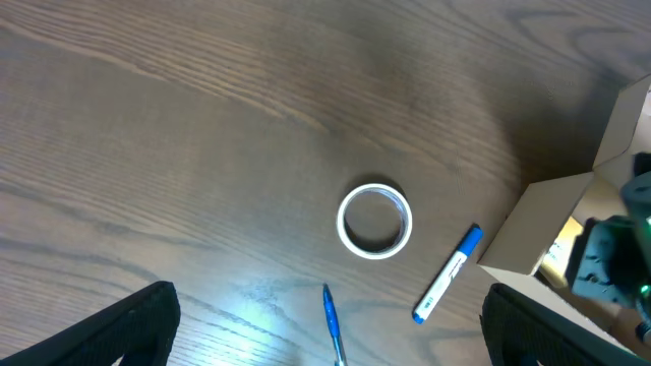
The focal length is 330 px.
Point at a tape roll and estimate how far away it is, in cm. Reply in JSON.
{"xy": [369, 188], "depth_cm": 41.6}
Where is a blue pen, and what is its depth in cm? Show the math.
Location: (439, 286)
Edges: (415, 322), (479, 227)
Size in pixels = sqrt((479 - 415)^2 + (322 - 227)^2) = 115 px
Actual size ≈ 14.2 cm
Depth = focal length * actual size / size in pixels = 330 * 14.2 / 115 = 40.7 cm
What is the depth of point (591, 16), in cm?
48.3
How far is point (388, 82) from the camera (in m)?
0.45
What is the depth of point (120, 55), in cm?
42.8
